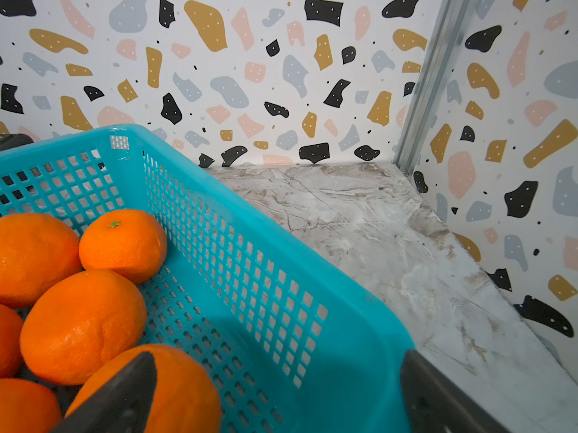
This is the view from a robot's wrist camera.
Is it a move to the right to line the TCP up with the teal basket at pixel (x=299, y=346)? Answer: Yes
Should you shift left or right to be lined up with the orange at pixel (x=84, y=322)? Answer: Left
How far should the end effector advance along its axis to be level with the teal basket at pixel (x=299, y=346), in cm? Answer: 5 cm
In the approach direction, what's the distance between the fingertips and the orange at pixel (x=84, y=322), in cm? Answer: 5 cm
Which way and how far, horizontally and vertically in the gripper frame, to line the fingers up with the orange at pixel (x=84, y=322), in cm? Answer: Left: 13 cm / down: 4 cm
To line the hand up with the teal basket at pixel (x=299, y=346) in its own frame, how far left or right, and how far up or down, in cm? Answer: Right: 1 cm / down: 5 cm
